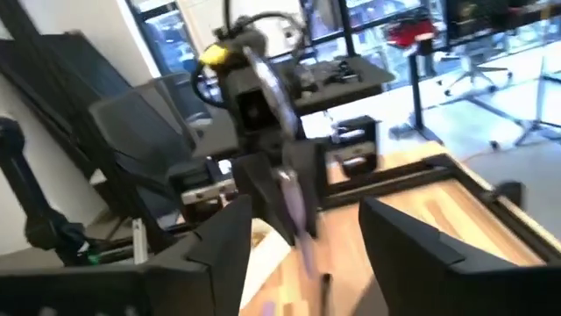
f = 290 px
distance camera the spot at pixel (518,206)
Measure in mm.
519
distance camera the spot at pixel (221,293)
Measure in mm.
67
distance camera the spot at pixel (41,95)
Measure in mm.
2340
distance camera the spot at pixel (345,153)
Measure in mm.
261
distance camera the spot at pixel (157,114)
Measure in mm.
2136
